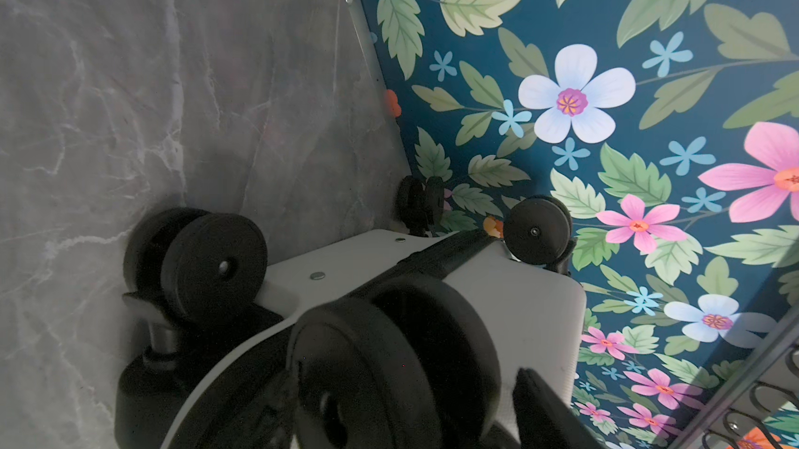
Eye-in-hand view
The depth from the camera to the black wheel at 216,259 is 175 mm.
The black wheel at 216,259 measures 55 mm across.
